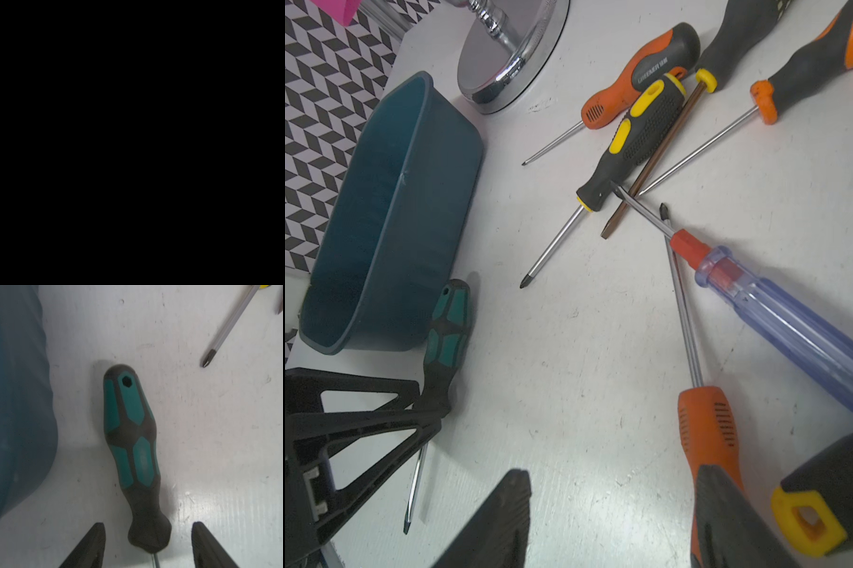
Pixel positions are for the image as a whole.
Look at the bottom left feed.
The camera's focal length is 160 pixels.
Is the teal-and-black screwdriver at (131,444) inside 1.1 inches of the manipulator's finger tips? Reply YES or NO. NO
